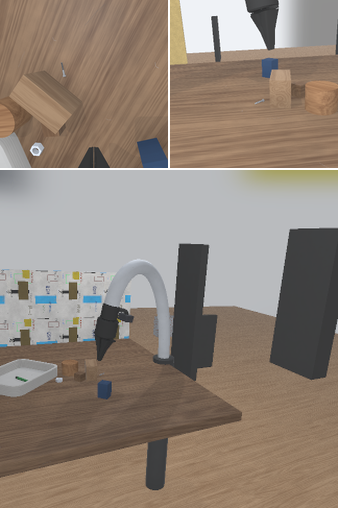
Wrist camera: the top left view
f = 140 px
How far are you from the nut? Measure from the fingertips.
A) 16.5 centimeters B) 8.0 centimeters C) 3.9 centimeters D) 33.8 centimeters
A
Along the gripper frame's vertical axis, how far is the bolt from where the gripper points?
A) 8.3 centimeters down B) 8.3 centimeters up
B
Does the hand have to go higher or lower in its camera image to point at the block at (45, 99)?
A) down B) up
B
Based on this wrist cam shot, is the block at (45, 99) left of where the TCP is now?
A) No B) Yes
B
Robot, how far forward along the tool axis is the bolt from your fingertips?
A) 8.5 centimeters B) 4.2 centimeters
A
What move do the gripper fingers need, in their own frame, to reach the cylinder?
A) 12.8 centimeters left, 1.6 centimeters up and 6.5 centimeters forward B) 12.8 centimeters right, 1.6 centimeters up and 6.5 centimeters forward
A
